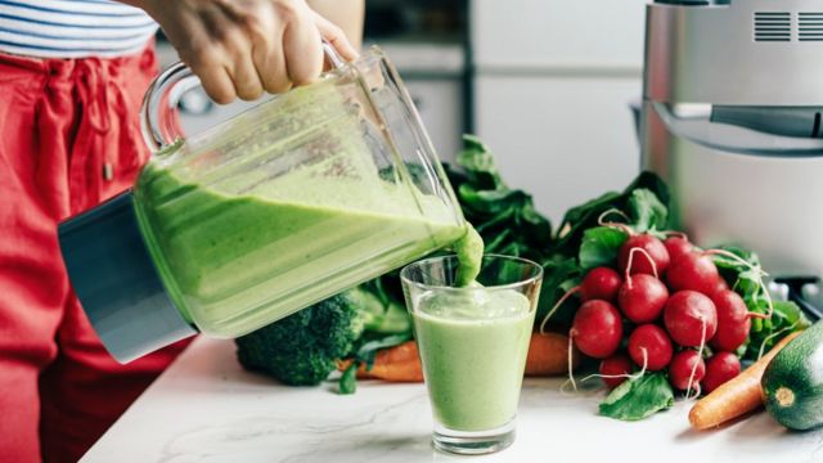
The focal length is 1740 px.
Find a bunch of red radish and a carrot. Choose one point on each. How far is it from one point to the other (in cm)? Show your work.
Bunch of red radish: pixel (661, 315), depth ≈ 117.3 cm
Carrot: pixel (412, 369), depth ≈ 120.3 cm
Gap in the image plane ≈ 17.2 cm
Depth gap = 120.3 - 117.3 = 3.0 cm
Total distance = √(gap in the image plane² + depth gap²) = √(17.2² + 3.0²) = 17.5 cm
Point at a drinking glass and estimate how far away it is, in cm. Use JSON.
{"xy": [472, 347], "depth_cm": 107.9}
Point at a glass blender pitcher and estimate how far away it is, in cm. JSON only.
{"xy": [260, 211], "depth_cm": 99.9}
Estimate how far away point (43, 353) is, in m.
1.299
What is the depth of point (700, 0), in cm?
123.0
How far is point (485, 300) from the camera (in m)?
1.078
